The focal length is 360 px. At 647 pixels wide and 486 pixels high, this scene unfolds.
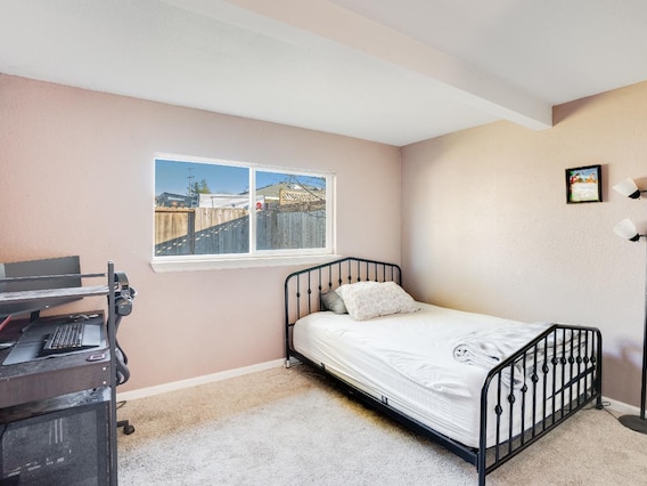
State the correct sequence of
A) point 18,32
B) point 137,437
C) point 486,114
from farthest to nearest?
point 486,114
point 137,437
point 18,32

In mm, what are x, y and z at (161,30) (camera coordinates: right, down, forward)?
(-835, -1095, 1885)

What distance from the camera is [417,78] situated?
2.02 metres

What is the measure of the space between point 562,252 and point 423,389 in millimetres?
1765

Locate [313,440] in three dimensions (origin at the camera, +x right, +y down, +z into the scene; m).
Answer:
(-0.06, 1.24, 2.27)

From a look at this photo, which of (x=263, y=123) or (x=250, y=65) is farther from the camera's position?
(x=263, y=123)

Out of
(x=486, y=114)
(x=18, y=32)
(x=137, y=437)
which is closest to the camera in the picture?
(x=18, y=32)

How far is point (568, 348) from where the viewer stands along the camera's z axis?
2347 millimetres

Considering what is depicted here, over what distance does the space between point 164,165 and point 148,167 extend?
0.21 m

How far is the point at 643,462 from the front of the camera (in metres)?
1.99

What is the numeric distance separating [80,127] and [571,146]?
12.2ft

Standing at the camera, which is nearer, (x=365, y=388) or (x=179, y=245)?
(x=365, y=388)

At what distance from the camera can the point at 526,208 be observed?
3.11 metres

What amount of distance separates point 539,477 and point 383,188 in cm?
303

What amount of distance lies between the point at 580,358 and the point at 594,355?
1.04ft

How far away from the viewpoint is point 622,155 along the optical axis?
2.57 metres

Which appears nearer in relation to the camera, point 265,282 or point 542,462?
point 542,462

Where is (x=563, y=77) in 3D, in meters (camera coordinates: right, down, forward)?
(1.62, -1.12, 2.40)

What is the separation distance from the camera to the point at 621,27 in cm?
182

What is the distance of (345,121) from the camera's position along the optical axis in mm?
3400

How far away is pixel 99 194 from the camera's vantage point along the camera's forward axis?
8.90ft

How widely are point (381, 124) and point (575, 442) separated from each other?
289 cm

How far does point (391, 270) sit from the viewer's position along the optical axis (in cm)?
428
